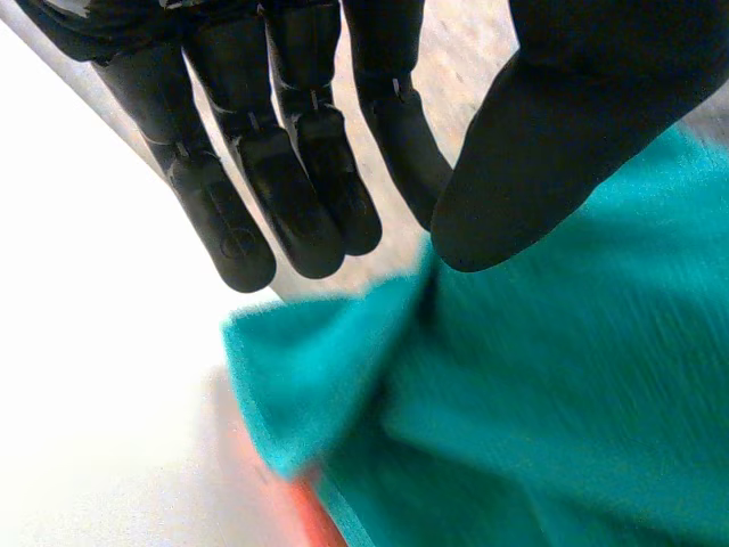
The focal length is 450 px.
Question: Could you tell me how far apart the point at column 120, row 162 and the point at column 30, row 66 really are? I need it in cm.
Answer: About 12.3 centimeters.

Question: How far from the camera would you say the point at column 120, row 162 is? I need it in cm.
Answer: About 42.8 centimeters.

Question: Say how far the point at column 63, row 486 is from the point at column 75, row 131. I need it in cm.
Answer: About 31.3 centimeters.

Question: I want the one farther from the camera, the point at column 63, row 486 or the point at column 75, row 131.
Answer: The point at column 75, row 131.

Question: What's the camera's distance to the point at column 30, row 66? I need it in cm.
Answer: About 42.3 centimeters.

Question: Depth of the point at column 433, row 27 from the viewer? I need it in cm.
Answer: About 45.7 centimeters.

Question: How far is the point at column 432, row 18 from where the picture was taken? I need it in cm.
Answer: About 45.5 centimeters.

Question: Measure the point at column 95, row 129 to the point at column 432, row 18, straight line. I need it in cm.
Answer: About 35.3 centimeters.

